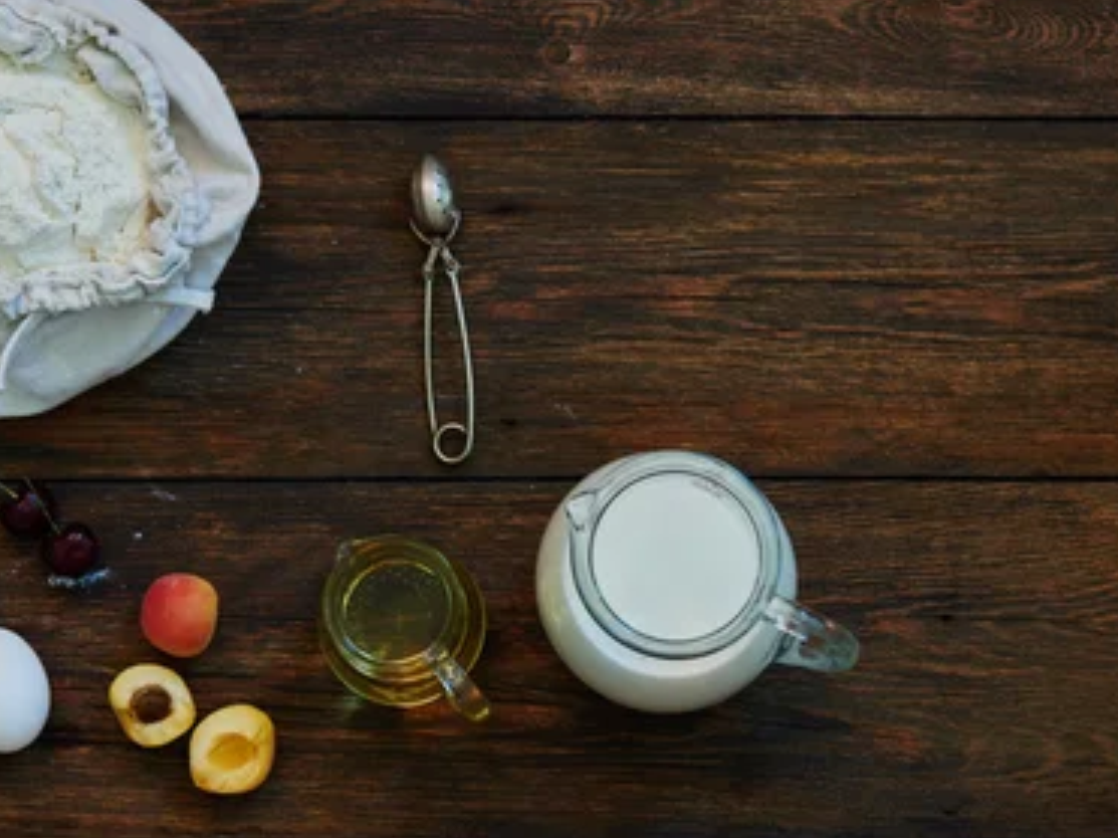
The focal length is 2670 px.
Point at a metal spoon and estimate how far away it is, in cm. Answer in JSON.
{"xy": [441, 257], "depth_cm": 124.3}
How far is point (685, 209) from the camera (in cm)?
125.5
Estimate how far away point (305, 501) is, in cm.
123.3
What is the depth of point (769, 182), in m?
1.258
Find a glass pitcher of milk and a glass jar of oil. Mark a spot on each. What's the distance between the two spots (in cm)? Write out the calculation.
Glass pitcher of milk: at (676, 586), depth ≈ 113.2 cm
Glass jar of oil: at (402, 625), depth ≈ 121.0 cm
Offset in the image plane ≈ 12.3 cm
Depth offset = 121.0 - 113.2 = 7.8 cm
Total distance = √(offset in the image plane² + depth offset²) = √(12.3² + 7.8²) = 14.6 cm
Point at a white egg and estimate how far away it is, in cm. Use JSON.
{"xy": [1, 691], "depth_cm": 118.2}
